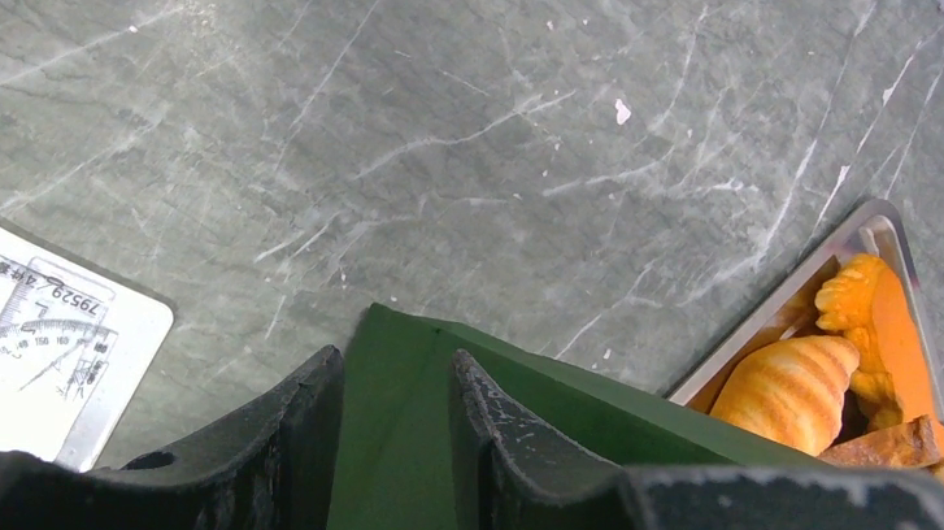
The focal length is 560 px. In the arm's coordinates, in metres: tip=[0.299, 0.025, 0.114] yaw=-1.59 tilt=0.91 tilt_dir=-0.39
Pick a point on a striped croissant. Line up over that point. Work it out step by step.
Striped croissant: pixel (779, 399)
Spot straight below the gripper: (301, 316)
Offset right in the image ≈ 0.279 m
Offset up in the image ≈ -0.057 m
Image right, in the arm's axes = (cos(yaw), sin(yaw)) = (cos(-1.59), sin(-1.59)) = (-0.019, -1.000)
Image up, in the arm's axes = (-sin(yaw), cos(yaw)) = (1.000, -0.019)
Move = offset right · image right + offset up · image up = 0.279 · (-0.019, -1.000) + (-0.057) · (1.000, -0.019) = (-0.062, -0.278) m
Goal = tip + move = (0.299, 0.025) + (-0.062, -0.278) = (0.237, -0.253) m
Distance to move = √((-0.062)² + (-0.278)²) = 0.285 m
Already lined up (within 0.02 m)? 0.285 ≥ 0.02, so no
